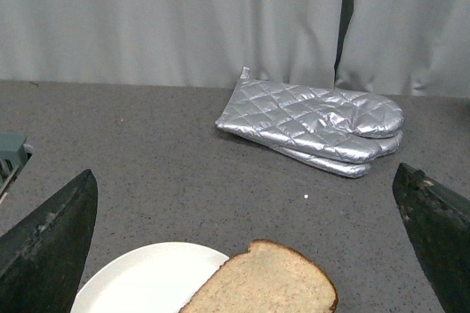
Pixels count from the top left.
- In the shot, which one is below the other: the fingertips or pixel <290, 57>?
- The fingertips
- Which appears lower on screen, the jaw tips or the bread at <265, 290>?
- The bread at <265, 290>
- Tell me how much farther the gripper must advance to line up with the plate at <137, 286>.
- Around 13.1 cm
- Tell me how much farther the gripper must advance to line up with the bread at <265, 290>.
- Around 11.2 cm
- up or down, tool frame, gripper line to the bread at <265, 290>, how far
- 22.3 cm down
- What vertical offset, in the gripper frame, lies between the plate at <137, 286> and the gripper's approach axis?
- 24.7 cm down
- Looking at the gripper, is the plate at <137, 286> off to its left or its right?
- Left
